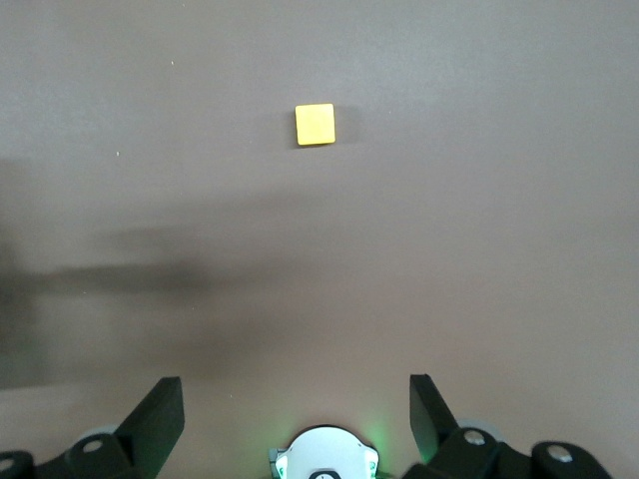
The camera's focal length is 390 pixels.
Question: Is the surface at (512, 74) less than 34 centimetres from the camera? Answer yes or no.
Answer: no

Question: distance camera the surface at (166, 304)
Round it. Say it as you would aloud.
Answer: sixty-four centimetres

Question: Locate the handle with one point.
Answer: no handle in this image

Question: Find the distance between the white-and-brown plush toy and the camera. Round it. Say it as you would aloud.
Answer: not in frame

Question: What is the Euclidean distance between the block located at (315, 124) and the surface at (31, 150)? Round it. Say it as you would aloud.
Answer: forty-two centimetres

